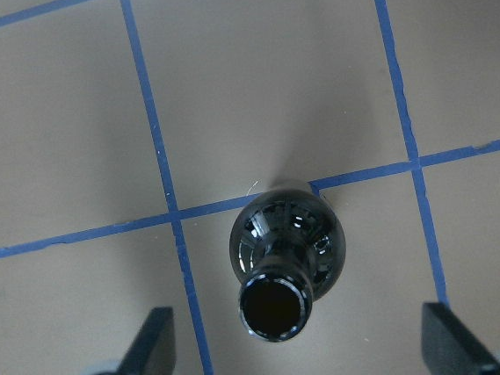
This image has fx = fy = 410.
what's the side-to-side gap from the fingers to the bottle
Right by 0.3 inches

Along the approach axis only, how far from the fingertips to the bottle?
About 2.5 inches

